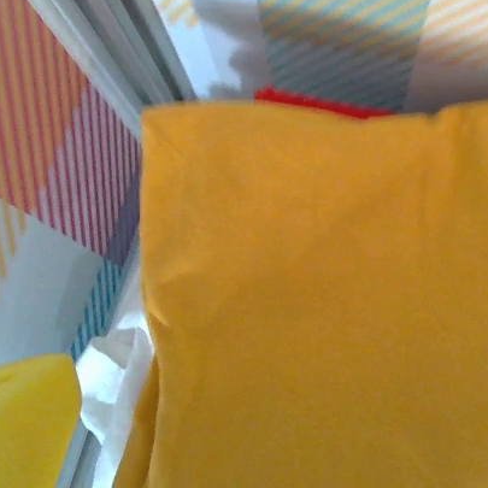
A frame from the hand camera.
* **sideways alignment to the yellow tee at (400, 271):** 4.4 cm right
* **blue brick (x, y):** Can't see any blue brick
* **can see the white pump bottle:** No
